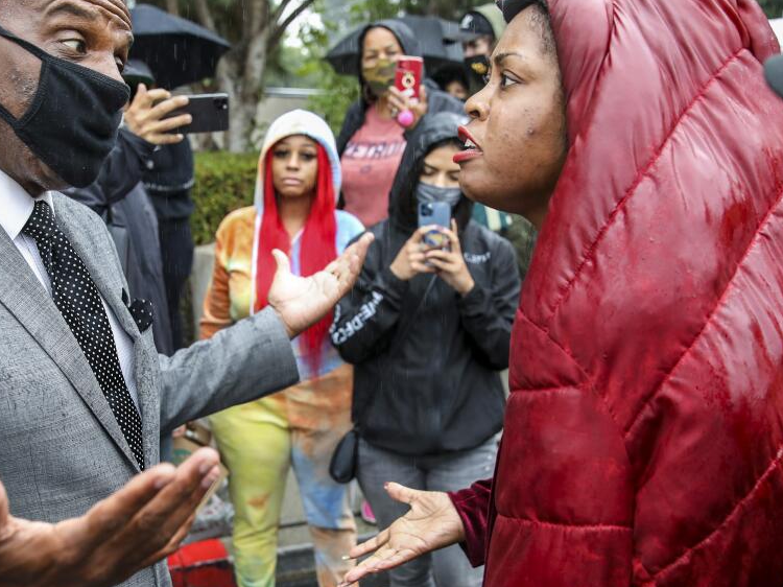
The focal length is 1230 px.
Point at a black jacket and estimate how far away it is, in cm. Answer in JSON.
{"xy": [428, 330], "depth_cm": 308.1}
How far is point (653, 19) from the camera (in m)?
1.65
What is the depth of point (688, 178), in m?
1.59
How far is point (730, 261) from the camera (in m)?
1.60
